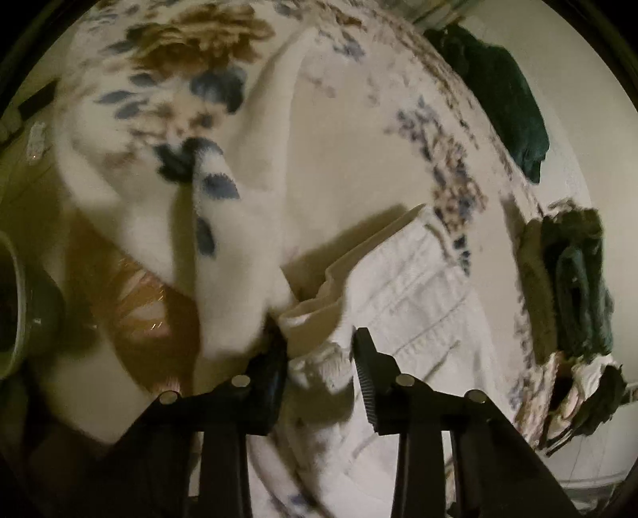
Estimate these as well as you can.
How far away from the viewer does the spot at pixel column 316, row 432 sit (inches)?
around 3.8 in

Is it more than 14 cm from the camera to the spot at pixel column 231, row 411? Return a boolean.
false

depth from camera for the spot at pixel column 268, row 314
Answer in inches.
around 4.3 in

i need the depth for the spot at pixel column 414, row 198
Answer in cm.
around 22.3 cm

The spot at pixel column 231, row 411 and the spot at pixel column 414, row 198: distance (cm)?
around 23.1 cm

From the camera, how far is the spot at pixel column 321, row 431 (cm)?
around 9.7 cm

